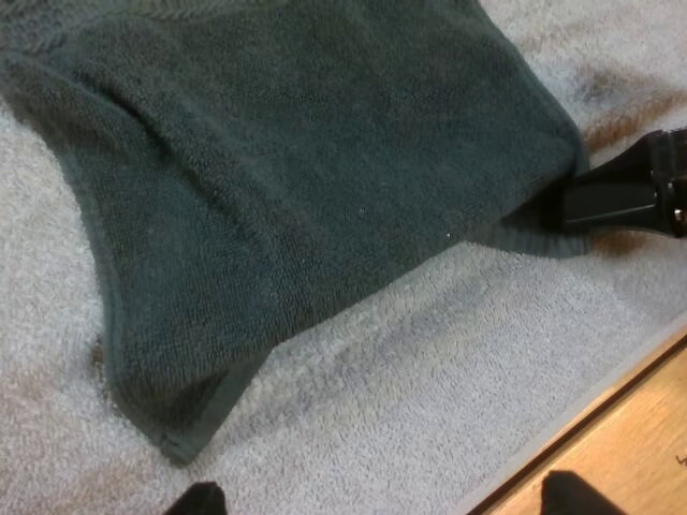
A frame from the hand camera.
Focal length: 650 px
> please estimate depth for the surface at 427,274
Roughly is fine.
0.33 meters
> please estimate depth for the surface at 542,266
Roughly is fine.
0.36 meters
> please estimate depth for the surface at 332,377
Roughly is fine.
0.30 meters
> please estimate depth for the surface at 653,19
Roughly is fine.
0.43 meters
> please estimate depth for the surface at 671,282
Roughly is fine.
0.40 meters
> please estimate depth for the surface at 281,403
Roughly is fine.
0.29 meters
